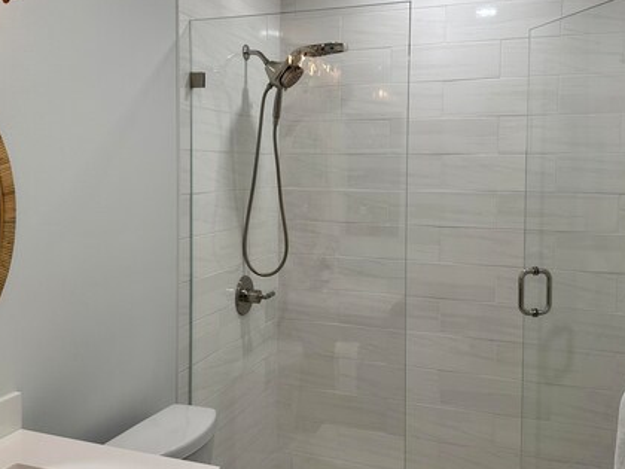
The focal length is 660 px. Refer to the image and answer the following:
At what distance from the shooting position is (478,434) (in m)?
3.00

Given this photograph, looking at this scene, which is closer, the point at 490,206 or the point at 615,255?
the point at 615,255

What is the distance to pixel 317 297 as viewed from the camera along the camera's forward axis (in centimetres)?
235

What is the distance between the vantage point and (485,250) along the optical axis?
2.92 m

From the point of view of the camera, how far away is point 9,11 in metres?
1.57

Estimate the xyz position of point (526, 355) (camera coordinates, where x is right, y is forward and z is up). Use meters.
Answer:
(0.81, 2.59, -0.46)

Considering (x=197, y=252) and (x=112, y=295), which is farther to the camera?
(x=197, y=252)

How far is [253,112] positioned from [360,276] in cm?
68

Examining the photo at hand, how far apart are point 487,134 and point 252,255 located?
1203 mm

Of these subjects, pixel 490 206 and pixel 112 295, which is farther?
pixel 490 206

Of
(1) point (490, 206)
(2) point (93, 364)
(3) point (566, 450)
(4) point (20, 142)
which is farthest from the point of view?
(1) point (490, 206)

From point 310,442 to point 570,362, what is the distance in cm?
96

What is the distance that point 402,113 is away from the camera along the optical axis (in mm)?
2187

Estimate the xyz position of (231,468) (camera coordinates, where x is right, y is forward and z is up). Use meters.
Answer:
(-0.30, 2.47, -0.86)

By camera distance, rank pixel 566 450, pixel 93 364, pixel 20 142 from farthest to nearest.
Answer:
1. pixel 566 450
2. pixel 93 364
3. pixel 20 142

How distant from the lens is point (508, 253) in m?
2.89

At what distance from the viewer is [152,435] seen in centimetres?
206

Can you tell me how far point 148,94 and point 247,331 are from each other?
918 millimetres

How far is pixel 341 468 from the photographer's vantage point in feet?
7.82

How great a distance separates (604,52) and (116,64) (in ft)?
5.08

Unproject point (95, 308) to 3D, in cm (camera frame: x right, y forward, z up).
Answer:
(-65, 196, -22)

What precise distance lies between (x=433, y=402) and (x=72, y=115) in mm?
2058

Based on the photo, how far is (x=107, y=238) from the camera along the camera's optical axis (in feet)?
6.55
